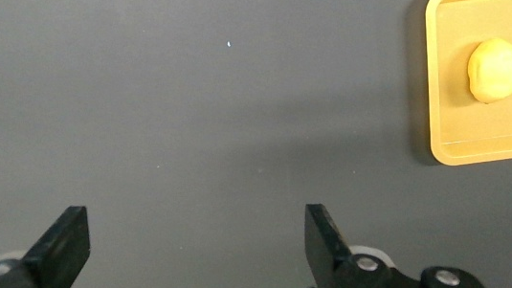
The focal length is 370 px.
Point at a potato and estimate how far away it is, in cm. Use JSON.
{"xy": [493, 70], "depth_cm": 50.4}
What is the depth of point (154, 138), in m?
0.576
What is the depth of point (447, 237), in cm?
59.9
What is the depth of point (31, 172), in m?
0.587
